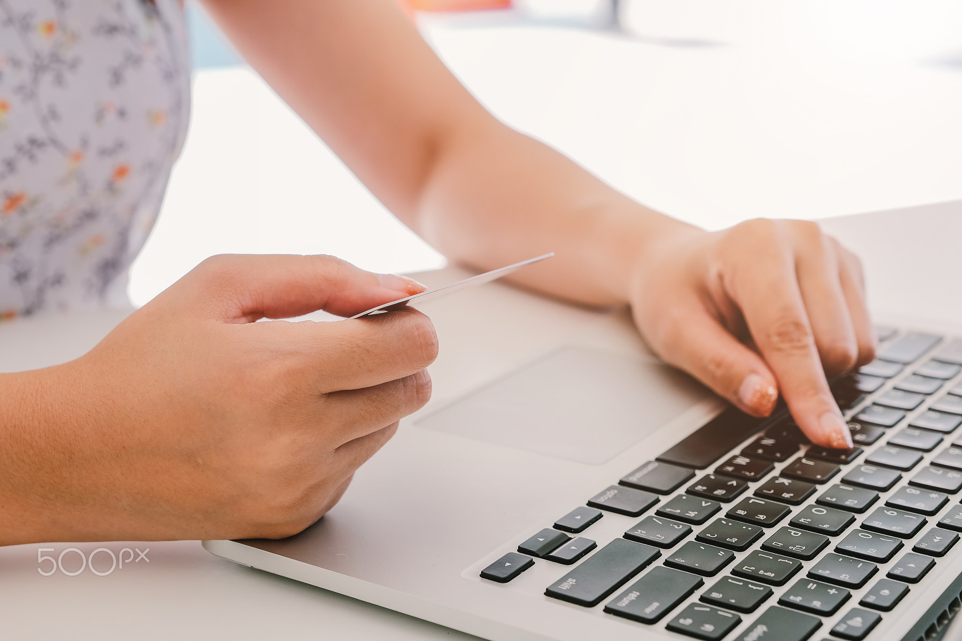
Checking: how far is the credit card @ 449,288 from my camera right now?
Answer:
47.4 centimeters
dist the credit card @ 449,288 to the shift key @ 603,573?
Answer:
11.2 centimeters
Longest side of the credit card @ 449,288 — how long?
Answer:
7.3 centimeters
